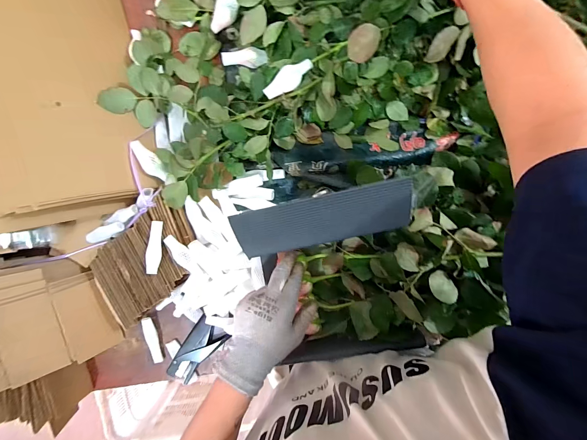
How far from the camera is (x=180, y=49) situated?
54.1cm

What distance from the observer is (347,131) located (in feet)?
1.61

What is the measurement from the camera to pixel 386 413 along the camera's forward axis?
235mm

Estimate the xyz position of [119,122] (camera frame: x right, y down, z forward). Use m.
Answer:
(-0.521, -0.294, 0.847)

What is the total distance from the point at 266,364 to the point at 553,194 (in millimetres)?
321

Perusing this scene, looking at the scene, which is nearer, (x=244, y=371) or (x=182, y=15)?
(x=244, y=371)

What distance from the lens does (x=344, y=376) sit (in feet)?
1.07

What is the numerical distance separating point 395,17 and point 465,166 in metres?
0.26

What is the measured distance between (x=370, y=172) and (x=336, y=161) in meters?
0.06

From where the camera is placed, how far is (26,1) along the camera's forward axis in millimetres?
589

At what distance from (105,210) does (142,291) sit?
193 mm

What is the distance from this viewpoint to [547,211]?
0.681 ft

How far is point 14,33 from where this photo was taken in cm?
58.3

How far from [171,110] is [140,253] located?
0.901ft

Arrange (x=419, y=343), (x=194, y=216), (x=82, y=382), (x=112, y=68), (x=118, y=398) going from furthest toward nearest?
1. (x=118, y=398)
2. (x=112, y=68)
3. (x=82, y=382)
4. (x=194, y=216)
5. (x=419, y=343)

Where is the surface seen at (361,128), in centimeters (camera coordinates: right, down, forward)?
(12.0, -16.0, 49.4)

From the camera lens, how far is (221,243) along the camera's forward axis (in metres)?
0.50

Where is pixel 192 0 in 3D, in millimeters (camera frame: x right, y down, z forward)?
(-182, -398, 510)

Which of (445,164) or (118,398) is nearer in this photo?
(445,164)

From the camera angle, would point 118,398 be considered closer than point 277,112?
No

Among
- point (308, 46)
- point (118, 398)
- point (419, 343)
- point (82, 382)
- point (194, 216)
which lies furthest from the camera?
point (118, 398)

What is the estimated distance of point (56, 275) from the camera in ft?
1.72

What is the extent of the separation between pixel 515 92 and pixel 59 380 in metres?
0.84
